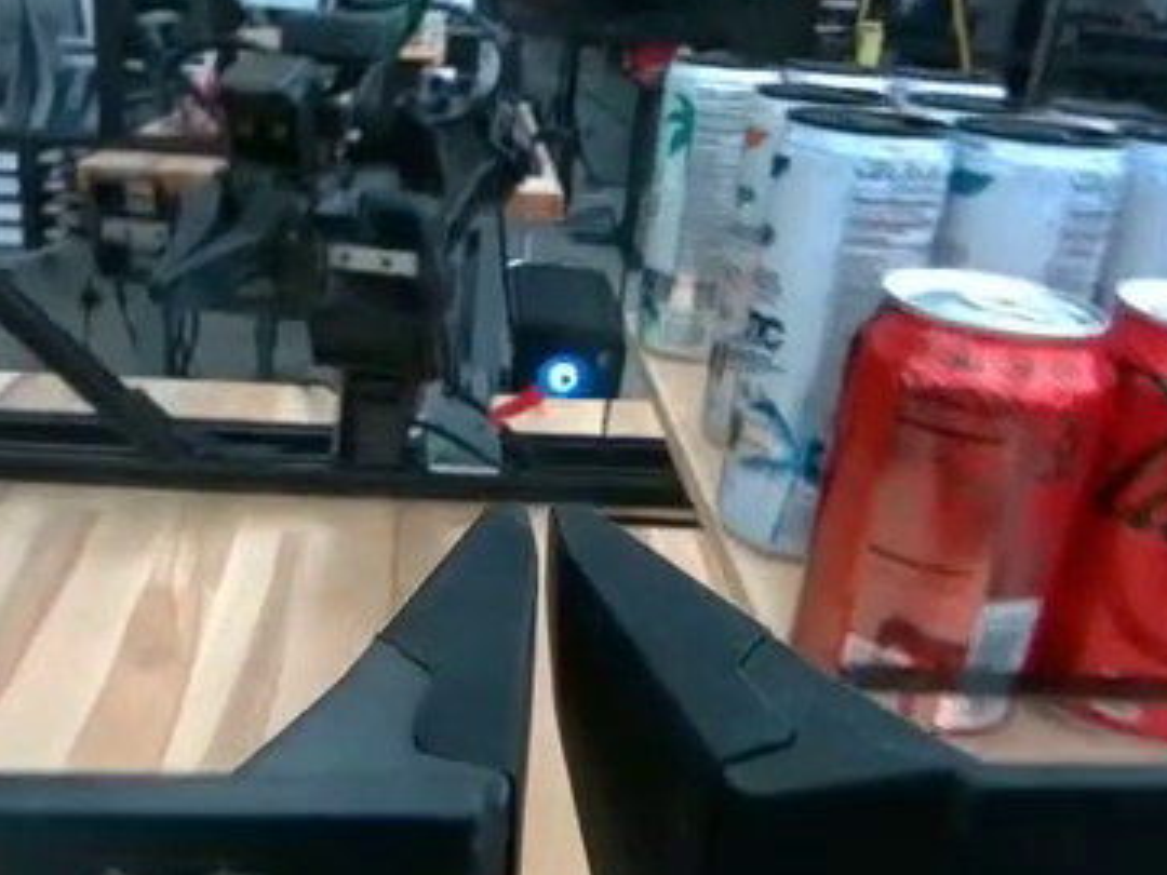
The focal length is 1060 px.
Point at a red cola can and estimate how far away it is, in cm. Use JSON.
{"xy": [977, 374], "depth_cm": 25.5}
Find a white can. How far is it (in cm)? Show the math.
Pixel: (711, 82)
Opposite edges: (653, 348), (725, 55)
Apparent span = sqrt((725 - 653)^2 + (348 - 55)^2) = 302 px
Actual span: about 15.4 cm
Distance from the camera = focal length * actual span / apparent span = 1060 * 15.4 / 302 = 54.1 cm
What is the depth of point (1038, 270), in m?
0.337
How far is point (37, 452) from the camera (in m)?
0.725
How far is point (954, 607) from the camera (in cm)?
27.6
